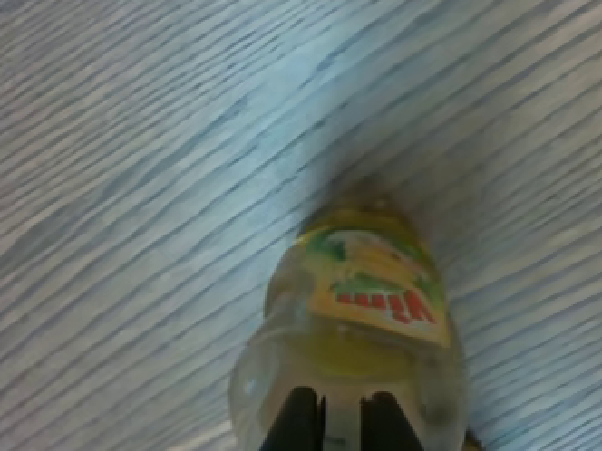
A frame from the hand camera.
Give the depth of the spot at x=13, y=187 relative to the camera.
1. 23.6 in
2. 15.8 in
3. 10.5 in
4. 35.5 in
3
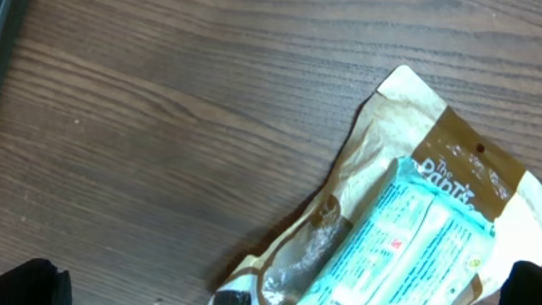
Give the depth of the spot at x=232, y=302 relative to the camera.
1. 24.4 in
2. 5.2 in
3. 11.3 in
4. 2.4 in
3
